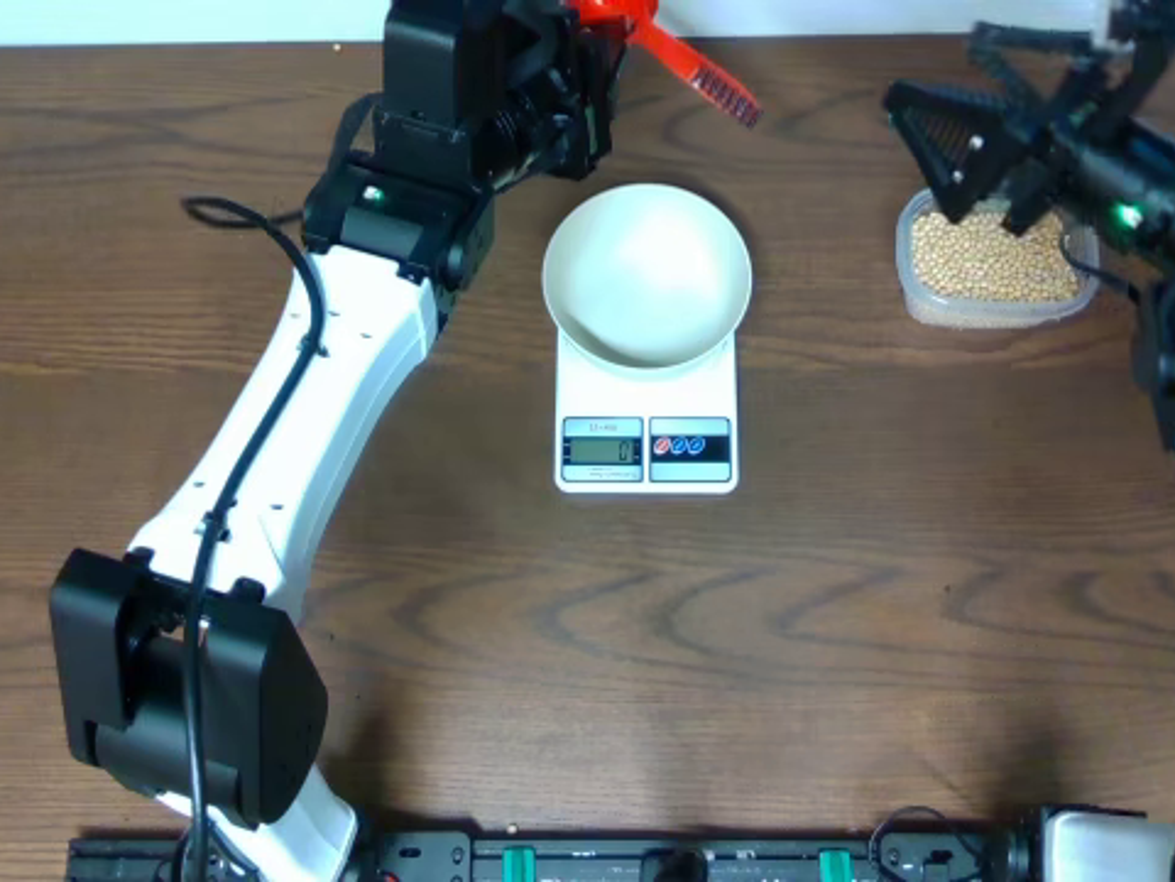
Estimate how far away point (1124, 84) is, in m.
0.605
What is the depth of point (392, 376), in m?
0.532
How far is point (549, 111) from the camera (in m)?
0.631
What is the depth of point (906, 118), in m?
0.600
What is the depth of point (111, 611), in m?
0.426
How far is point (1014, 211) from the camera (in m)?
0.589
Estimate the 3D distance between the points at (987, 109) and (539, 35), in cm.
24.6
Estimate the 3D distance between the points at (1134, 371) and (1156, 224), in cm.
7.6
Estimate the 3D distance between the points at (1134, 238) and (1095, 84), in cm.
10.4
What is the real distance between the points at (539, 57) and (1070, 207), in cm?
30.2
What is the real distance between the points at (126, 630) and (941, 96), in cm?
47.1
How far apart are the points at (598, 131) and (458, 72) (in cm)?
15.3
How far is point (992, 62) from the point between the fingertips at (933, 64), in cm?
5.1
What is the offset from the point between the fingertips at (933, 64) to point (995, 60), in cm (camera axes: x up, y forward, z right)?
1.1, 2.5, 4.4
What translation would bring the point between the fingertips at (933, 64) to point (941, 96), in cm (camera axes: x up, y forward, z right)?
-3.4, -5.3, -1.3
